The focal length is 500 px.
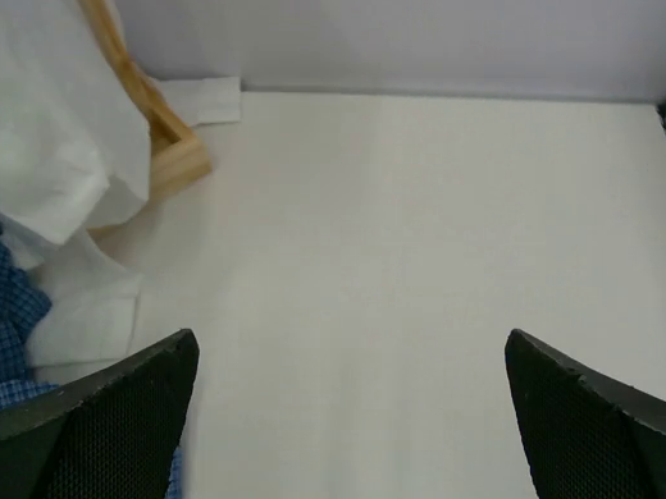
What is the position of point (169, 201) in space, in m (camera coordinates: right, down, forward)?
(-0.195, -0.057, 0.615)

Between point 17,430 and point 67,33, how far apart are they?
0.449 m

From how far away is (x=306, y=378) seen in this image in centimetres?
46.8

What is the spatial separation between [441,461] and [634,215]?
361 millimetres

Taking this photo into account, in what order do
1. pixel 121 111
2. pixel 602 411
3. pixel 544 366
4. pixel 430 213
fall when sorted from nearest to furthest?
1. pixel 602 411
2. pixel 544 366
3. pixel 121 111
4. pixel 430 213

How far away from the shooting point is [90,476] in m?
0.092

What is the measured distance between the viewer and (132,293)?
540 mm

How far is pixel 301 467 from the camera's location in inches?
16.58

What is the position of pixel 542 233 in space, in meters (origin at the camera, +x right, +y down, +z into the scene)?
(0.232, -0.018, 0.545)

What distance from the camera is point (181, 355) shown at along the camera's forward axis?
5.37 inches

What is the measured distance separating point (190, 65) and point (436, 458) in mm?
630

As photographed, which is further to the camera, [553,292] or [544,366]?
[553,292]

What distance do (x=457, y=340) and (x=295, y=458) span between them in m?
0.186

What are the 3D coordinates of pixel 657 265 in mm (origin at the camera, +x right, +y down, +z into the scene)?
(344, 17, 509)

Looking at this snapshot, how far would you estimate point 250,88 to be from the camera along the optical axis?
76.0 cm

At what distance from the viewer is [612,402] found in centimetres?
8.8

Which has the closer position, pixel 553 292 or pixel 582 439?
pixel 582 439

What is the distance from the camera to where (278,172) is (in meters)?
0.630

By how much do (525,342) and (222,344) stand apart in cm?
40.2

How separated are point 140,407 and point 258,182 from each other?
0.527 m

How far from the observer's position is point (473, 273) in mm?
522

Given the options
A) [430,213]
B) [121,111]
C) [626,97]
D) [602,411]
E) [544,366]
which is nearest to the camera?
[602,411]

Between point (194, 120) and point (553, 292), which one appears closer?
point (553, 292)
